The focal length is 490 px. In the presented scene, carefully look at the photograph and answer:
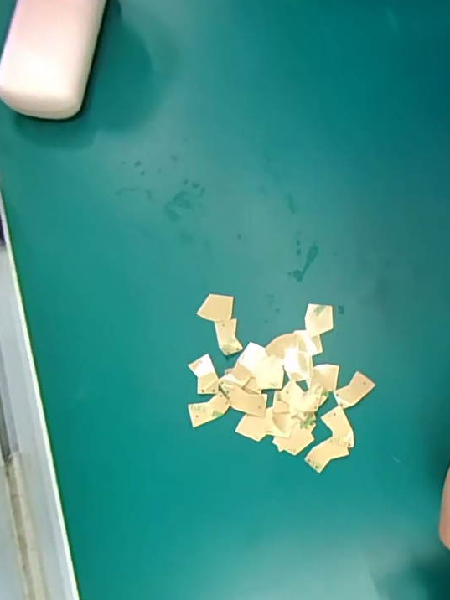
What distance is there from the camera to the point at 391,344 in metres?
0.242

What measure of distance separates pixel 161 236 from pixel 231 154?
0.198 ft

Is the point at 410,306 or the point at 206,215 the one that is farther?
the point at 206,215

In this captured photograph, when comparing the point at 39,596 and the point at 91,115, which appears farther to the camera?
the point at 91,115

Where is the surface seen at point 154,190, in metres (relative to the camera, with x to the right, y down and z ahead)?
(-0.034, -0.055, 0.299)

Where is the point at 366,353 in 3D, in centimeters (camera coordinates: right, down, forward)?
(7.4, 2.9, 24.2)

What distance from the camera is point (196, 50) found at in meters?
0.333

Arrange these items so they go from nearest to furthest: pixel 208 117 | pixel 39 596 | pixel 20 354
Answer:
pixel 39 596 → pixel 20 354 → pixel 208 117

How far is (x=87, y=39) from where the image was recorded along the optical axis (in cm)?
33.3

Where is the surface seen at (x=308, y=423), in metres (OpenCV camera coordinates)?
(0.042, 0.062, 0.231)

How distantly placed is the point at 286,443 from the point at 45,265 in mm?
164

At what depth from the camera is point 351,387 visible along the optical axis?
0.769 feet

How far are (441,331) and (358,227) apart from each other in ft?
0.244

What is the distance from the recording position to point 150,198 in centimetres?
29.8

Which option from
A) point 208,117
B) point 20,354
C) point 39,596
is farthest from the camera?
point 208,117

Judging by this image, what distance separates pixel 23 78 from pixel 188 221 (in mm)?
115

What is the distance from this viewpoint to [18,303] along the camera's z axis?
290 mm

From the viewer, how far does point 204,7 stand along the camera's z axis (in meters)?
0.342

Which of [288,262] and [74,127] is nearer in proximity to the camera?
[288,262]

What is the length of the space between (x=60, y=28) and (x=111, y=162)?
7.7 cm

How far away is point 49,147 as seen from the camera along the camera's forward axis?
320 mm

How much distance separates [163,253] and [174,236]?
0.011 meters

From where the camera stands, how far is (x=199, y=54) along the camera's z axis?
0.331 metres
